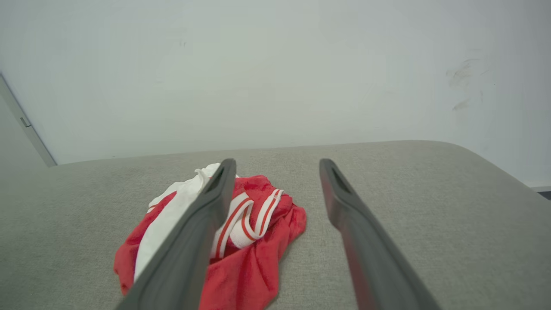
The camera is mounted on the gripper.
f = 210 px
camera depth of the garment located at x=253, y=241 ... 21 centimeters
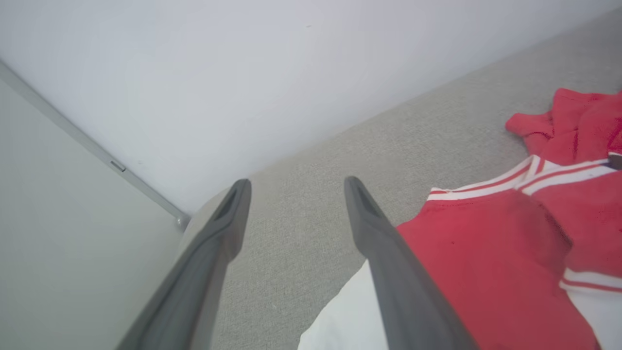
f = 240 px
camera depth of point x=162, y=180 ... 64 centimeters
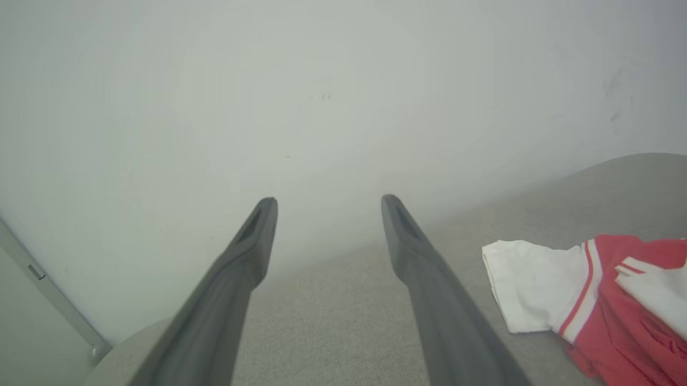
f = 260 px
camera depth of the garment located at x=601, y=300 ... 21 centimeters
